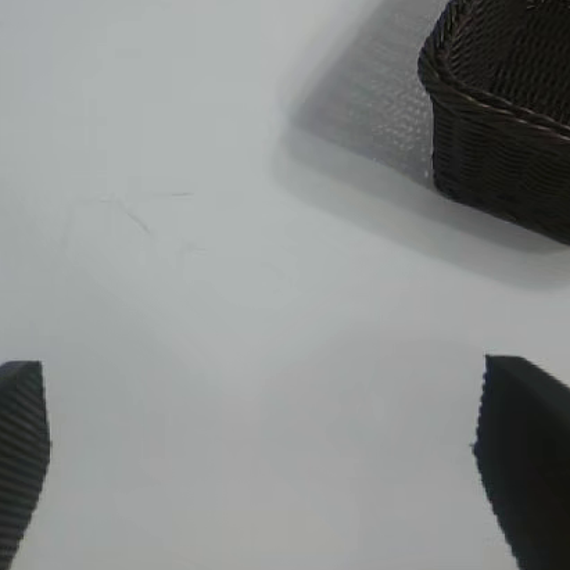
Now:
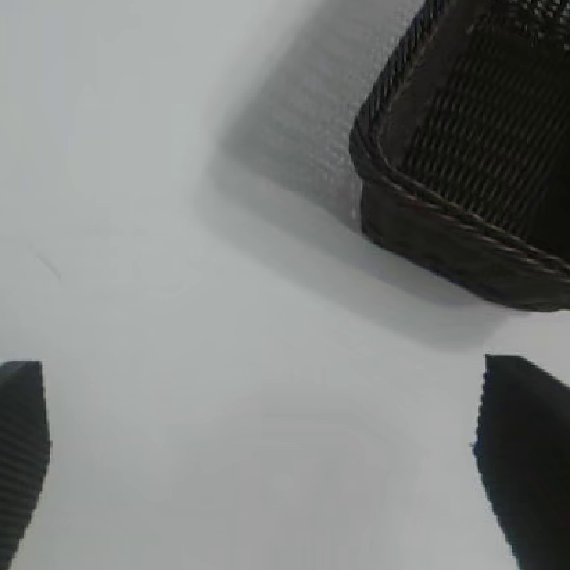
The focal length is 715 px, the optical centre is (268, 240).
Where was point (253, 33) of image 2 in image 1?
[315, 31]
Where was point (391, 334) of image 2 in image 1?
[474, 274]
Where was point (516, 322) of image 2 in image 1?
out of view
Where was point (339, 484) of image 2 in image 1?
[432, 411]
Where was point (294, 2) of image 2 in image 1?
[352, 5]
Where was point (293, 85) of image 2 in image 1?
[356, 70]
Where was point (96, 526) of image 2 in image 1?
[185, 447]
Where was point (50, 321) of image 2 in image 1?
[135, 268]
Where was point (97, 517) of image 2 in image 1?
[186, 440]
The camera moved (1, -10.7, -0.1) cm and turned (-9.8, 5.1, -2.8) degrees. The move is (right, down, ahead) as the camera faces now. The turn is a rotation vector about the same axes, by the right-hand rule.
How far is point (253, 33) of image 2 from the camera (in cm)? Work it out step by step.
Same point in image 1: (315, 31)
Lens distortion: small
Without the rotation = (315, 31) rotated by (9.8, -5.1, 2.8) degrees = (266, -108)
Parallax in y = -108 - 33 = -141 px
Pixels from centre = -108 - 240 = -348 px
Depth = (focal length × move down - pixels from centre × move ahead) / parallax = (715 × (-10.7) - (-348) × (-0.1)) / (-141) = (-7650.5 - 34.8) / (-141) = -7685.3 / (-141) = 54.5 cm
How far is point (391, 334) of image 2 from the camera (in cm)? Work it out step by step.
Same point in image 1: (474, 274)
Lens distortion: small
Without the rotation = (474, 274) rotated by (9.8, -5.1, 2.8) degrees = (409, 160)
Parallax in y = 160 - 334 = -174 px
Pixels from centre = 160 - 240 = -80 px
Depth = (focal length × move down - pixels from centre × move ahead) / parallax = (715 × (-10.7) - (-80) × (-0.1)) / (-174) = (-7650.5 - 8) / (-174) = -7658.5 / (-174) = 44.0 cm
